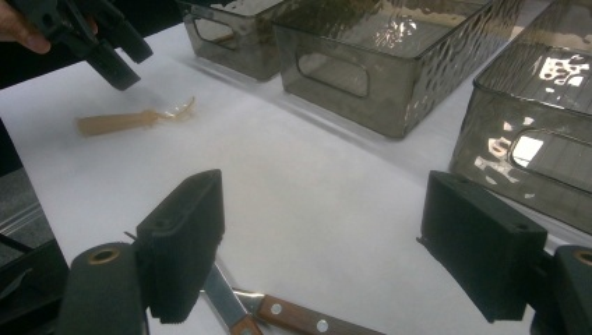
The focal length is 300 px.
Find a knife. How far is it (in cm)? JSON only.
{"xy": [239, 321], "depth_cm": 16.8}
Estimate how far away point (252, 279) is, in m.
0.193
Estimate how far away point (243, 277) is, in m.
0.194
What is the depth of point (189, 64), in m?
0.419
